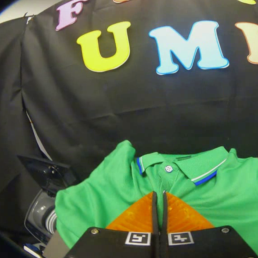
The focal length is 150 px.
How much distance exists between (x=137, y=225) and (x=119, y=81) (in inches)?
29.85

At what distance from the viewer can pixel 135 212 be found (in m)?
0.105

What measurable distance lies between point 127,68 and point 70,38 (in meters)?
0.463

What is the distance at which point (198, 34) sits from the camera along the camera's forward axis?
493mm

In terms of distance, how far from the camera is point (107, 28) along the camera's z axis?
63.2 cm

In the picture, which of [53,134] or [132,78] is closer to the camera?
[132,78]

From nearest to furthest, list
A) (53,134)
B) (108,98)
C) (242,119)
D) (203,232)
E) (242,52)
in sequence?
(203,232) → (242,52) → (242,119) → (108,98) → (53,134)

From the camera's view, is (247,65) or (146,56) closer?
(247,65)

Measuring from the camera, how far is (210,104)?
2.069ft

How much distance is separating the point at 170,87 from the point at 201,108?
0.643 feet

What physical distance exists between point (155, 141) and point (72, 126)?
52.3 cm

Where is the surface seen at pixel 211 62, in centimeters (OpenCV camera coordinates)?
(35.5, -36.0, 53.3)

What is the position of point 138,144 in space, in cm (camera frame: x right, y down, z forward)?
(5.4, 10.6, 86.6)

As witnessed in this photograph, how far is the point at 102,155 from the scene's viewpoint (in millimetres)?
939

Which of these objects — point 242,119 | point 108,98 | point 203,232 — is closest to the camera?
point 203,232

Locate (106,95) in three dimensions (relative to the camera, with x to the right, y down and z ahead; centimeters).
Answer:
(-13.2, -21.0, 79.0)

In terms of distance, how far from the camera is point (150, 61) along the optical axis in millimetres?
662

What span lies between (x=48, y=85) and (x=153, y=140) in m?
0.760

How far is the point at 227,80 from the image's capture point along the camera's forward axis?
53.7 centimetres

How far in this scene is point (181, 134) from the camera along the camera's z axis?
76.5 centimetres

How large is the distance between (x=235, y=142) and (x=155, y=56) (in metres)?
0.682

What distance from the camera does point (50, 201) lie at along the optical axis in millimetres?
500
